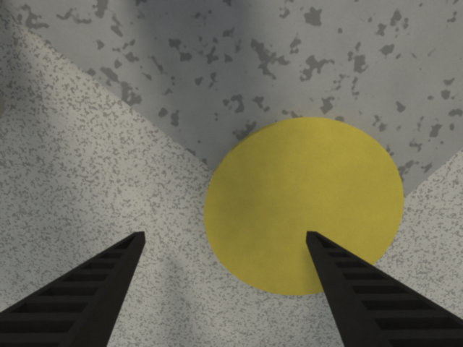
Compute the displacement from the fingertips to the coaster at x=299, y=197 in the end-effector frame. [cm]
=> It's 3.2cm to the right, 0.9cm up and 1.6cm forward.
Camera view: the surface at x=462, y=79 left or right of the gripper?
=> Going by the photo, right.
aligned with the surface at x=74, y=6 within 4.5cm?
=> no
Given the gripper's current pointing direction, how far ahead of the fingertips is the surface at x=462, y=79? [cm]
=> Estimated 1.8cm.
Is the surface at x=311, y=315 sitting left or right of the fingertips?
=> Should be right.
Project the fingertip-to-surface at x=74, y=6 vector onto the approach axis: how long is it? [cm]
=> Approx. 2.2cm.
